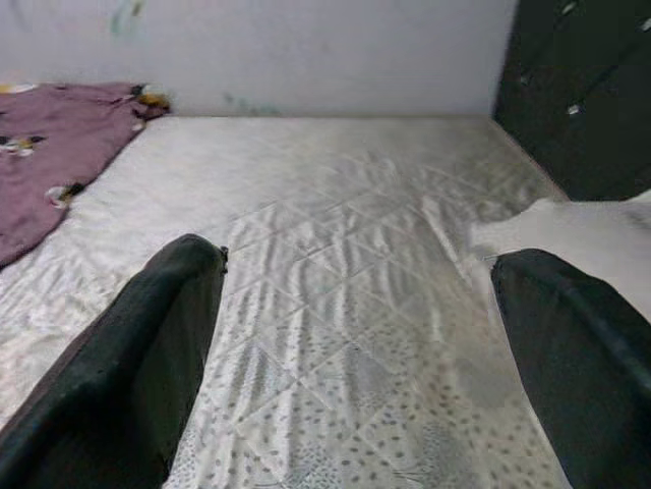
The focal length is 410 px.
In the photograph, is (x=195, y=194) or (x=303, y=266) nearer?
(x=303, y=266)

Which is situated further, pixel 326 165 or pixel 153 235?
pixel 326 165

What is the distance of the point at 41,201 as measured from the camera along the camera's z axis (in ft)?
2.86

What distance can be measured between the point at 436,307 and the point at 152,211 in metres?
0.61

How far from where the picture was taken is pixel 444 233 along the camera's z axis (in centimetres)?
82.6

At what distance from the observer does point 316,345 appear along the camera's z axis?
0.60m

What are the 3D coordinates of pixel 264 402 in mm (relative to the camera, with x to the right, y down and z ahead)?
(-77, 202, 522)

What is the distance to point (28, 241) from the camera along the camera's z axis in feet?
2.56

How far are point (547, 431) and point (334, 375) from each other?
0.50 m

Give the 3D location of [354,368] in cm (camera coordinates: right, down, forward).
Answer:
(3.8, 17.2, 56.6)

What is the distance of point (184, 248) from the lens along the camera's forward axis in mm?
87

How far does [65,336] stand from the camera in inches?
24.03

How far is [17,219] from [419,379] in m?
0.81

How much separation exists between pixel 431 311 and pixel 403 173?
461 millimetres

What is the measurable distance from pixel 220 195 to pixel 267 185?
110mm

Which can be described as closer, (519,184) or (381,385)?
(381,385)

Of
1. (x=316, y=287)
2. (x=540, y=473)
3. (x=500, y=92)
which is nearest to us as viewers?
(x=540, y=473)

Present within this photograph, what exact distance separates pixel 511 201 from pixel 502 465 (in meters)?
0.60

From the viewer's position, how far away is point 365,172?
103.0 centimetres

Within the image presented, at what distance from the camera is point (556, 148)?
0.96 meters

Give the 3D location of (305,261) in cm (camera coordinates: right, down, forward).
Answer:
(-3.8, 3.6, 75.3)

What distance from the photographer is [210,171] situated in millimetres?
1033

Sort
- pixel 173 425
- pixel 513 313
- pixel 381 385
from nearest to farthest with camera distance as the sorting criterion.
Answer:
pixel 173 425, pixel 513 313, pixel 381 385
